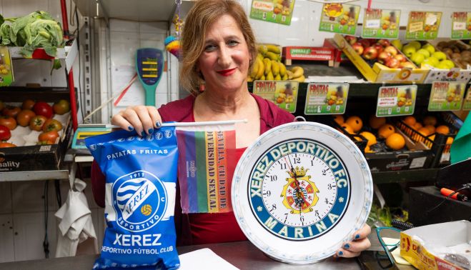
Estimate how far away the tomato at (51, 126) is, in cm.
214.8
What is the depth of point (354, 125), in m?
2.65
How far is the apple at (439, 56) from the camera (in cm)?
276.0
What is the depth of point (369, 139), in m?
2.50
